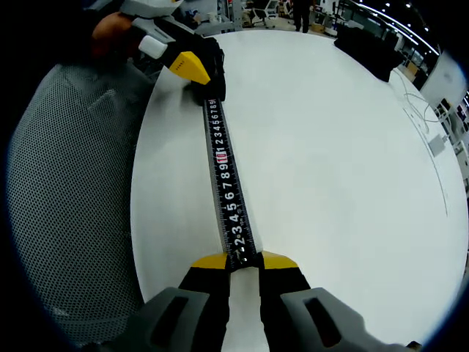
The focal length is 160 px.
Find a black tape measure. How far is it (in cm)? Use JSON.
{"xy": [233, 221], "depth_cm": 12.2}
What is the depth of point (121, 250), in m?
0.13
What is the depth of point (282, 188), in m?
0.15
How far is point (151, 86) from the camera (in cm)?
24.3
